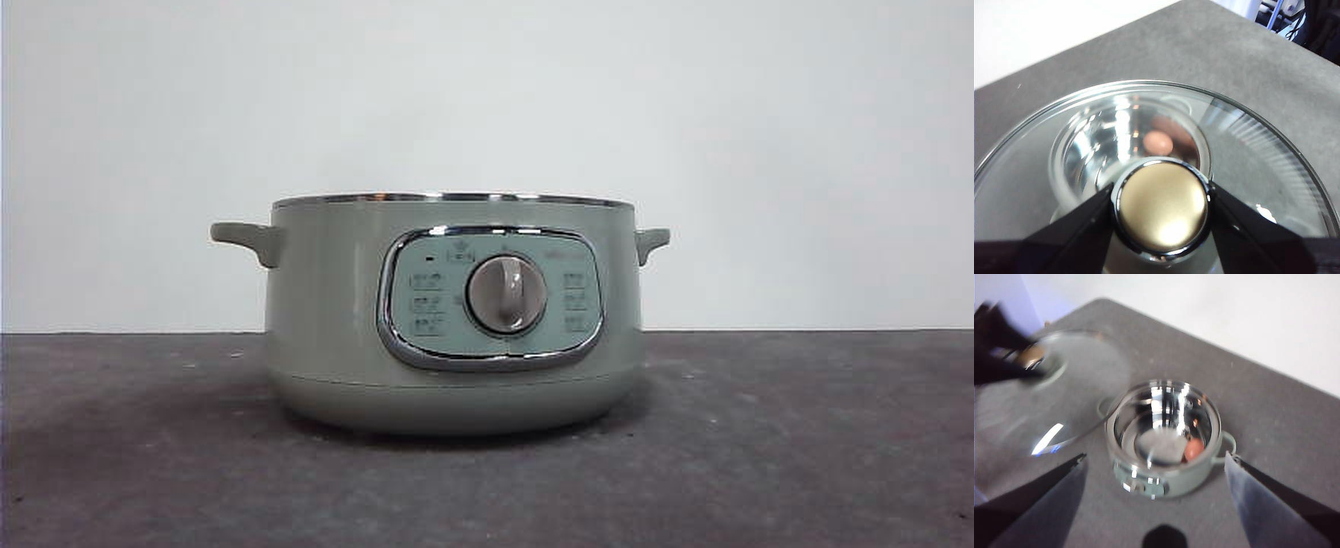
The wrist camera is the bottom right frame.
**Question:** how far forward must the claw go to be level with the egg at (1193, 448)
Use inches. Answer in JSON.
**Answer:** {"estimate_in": 14.3}

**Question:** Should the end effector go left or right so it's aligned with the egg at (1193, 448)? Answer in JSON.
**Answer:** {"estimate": "right"}

